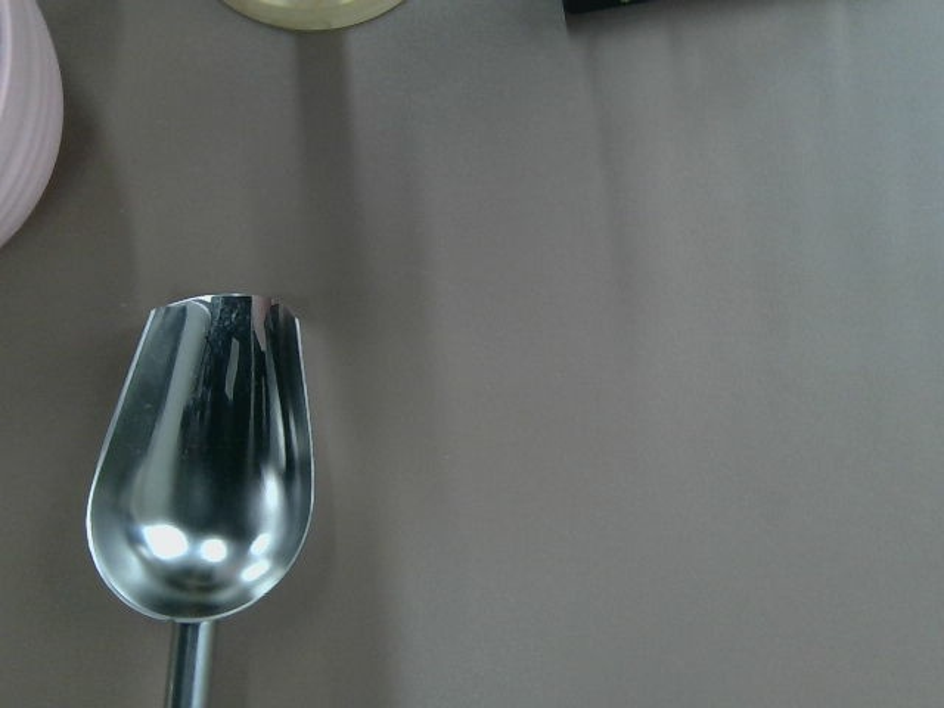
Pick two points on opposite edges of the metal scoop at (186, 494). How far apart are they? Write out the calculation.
Physical span ≈ 9.3 cm
Endpoints: (98, 470), (307, 528)
Apparent span = √((307 - 98)² + (528 - 470)²) = 217 px
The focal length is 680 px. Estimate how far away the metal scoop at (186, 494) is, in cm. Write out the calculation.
Depth = focal length · physical span / apparent span = 680 · 9.3 / 217 = 29.1 cm
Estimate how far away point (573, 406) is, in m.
0.333
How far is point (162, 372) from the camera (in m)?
0.300
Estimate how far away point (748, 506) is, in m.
0.331
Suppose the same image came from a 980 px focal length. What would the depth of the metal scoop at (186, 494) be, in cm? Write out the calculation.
Depth = focal length · physical span / apparent span = 980 · 9.3 / 217 = 42.0 cm
